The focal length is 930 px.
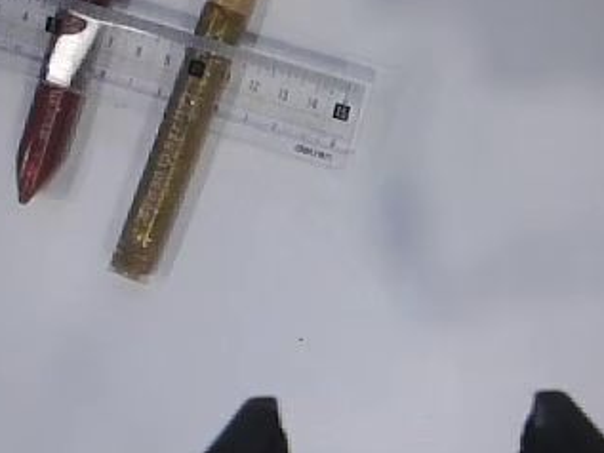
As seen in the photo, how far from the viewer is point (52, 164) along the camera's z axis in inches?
13.12

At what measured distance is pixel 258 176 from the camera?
326mm

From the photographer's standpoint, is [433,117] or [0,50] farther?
[0,50]

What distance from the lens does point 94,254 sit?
0.34 meters

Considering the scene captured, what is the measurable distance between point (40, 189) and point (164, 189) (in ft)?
0.17

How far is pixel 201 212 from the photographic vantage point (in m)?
0.33

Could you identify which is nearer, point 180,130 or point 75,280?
point 180,130

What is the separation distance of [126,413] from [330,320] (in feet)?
0.27

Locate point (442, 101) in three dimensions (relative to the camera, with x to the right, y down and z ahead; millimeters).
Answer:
(47, -42, 307)

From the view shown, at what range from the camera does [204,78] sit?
0.31 meters

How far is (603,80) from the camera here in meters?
0.29

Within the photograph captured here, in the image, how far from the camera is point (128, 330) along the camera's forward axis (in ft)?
1.13

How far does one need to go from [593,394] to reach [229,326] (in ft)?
0.42

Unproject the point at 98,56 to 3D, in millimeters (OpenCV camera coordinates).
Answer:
(-69, -59, 332)

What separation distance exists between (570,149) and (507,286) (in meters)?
0.05

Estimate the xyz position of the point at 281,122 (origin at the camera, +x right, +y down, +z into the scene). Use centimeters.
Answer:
(-0.7, -3.5, 32.1)

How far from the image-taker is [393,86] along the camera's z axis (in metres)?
0.31

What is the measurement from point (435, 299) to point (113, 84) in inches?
5.27

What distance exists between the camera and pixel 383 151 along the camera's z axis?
12.36 inches

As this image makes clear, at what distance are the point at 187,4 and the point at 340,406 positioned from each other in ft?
0.48
